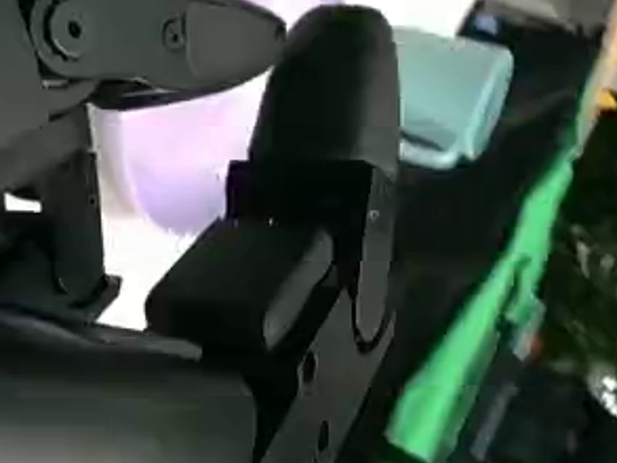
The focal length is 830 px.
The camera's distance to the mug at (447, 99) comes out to 56.3 cm.
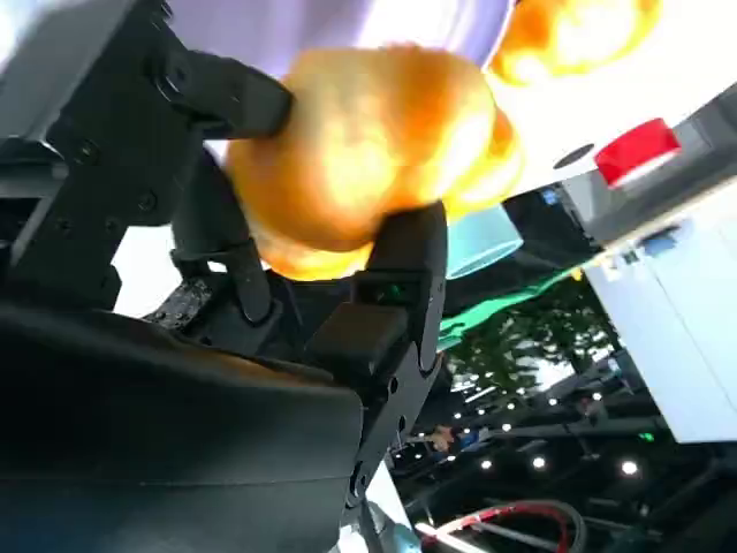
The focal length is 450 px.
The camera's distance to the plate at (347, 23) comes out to 20.8 cm.
